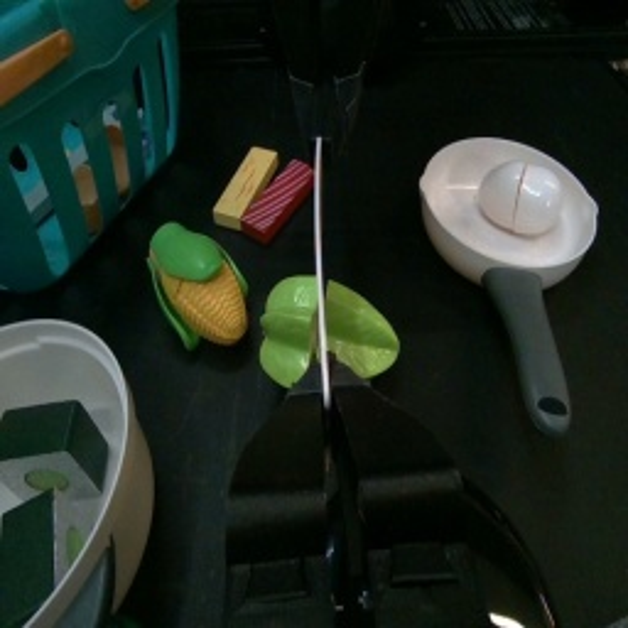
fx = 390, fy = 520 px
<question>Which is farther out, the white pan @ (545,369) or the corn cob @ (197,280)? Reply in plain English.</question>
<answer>The corn cob is the more distant one.</answer>
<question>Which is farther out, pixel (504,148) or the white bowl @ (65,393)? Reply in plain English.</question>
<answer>Pixel (504,148) is the more distant one.</answer>
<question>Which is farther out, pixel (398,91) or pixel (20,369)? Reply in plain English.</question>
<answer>Pixel (398,91) is the more distant one.</answer>
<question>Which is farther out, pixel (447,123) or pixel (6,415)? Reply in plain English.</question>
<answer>Pixel (447,123) is the more distant one.</answer>
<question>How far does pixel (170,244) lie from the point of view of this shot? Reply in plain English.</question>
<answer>The depth is 0.234 m.</answer>
